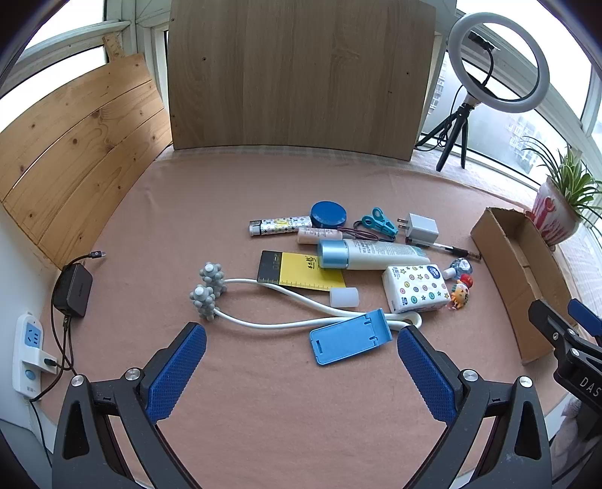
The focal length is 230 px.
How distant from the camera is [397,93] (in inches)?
14.72

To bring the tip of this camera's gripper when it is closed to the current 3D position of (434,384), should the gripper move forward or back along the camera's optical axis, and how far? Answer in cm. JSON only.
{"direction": "back", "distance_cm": 6.2}

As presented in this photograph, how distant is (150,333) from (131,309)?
4.7 cm

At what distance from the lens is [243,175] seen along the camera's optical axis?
0.39 meters

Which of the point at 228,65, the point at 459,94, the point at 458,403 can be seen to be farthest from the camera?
the point at 459,94

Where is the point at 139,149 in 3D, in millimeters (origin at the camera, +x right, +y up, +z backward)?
(-352, 229, -371)

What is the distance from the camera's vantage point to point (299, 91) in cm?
38.3

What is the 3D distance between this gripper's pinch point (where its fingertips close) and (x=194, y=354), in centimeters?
6.4

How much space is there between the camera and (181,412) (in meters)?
0.16

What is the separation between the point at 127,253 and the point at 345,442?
14.22 inches

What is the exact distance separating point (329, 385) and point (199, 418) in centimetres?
13.2

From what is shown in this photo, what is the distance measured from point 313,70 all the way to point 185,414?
56.7 cm

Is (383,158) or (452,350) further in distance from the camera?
(383,158)

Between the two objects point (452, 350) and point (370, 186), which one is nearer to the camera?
point (452, 350)

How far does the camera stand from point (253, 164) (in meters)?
0.41

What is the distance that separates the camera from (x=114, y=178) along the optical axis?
0.31 metres

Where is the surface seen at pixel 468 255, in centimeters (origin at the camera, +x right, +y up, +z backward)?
(27.0, -0.1, -30.5)

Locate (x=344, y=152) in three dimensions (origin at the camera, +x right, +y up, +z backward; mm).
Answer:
(94, 225, -469)

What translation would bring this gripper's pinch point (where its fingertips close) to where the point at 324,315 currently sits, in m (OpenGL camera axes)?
(0.024, -0.029, -0.112)

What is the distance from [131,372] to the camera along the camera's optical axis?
0.06m

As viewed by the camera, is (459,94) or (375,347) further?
(459,94)

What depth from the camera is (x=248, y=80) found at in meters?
0.36

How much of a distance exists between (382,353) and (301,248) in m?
0.16

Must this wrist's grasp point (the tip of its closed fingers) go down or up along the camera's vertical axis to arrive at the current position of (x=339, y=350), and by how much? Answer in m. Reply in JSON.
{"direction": "down", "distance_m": 0.059}

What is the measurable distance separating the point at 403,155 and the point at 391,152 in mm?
31

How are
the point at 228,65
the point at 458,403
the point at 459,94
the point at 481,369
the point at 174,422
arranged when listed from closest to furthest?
the point at 458,403 < the point at 174,422 < the point at 481,369 < the point at 228,65 < the point at 459,94

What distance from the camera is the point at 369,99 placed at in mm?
389
